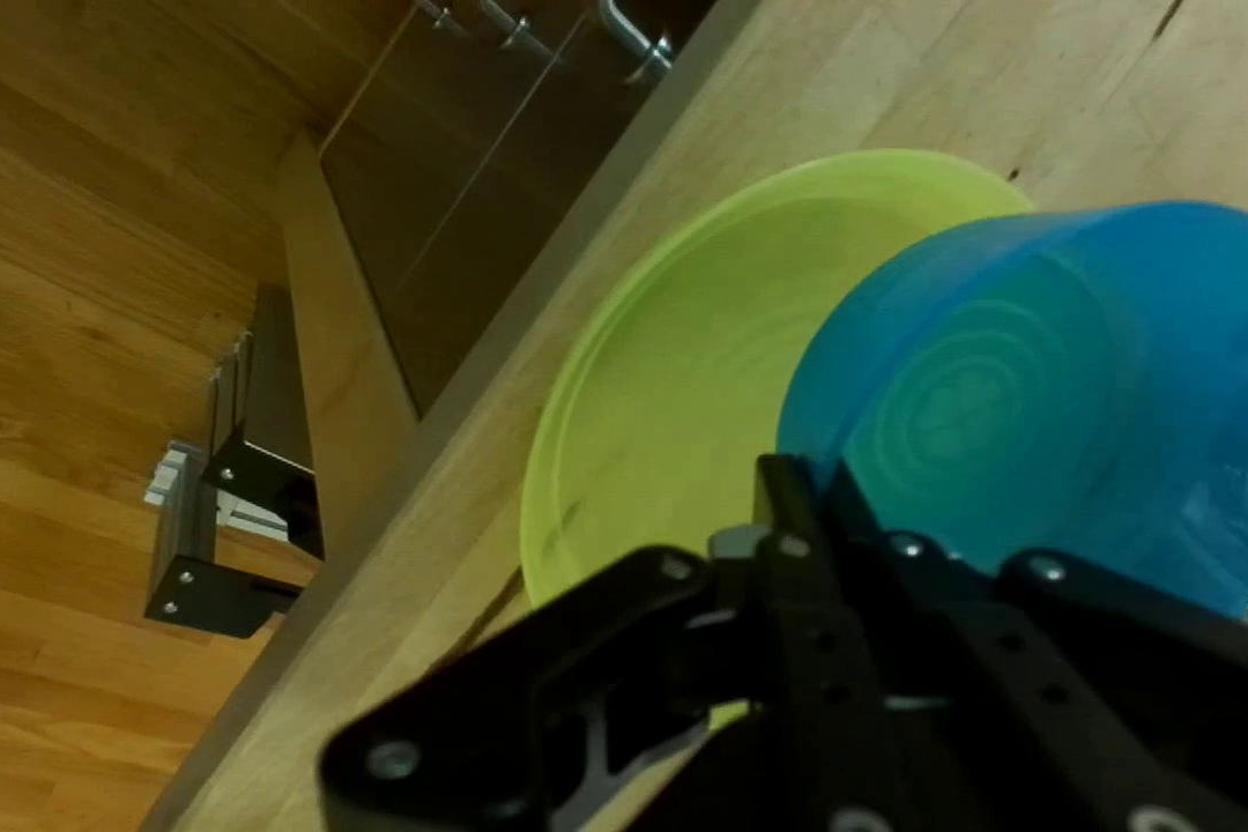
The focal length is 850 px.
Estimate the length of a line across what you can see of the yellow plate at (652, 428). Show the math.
Actual size ≈ 14.3 cm
Edges: (523, 577), (909, 150)
Size in the image = √((909 - 523)² + (577 - 150)²) = 576 px
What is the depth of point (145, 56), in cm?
89.4
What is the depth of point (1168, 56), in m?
0.253
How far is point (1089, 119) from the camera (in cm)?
25.1
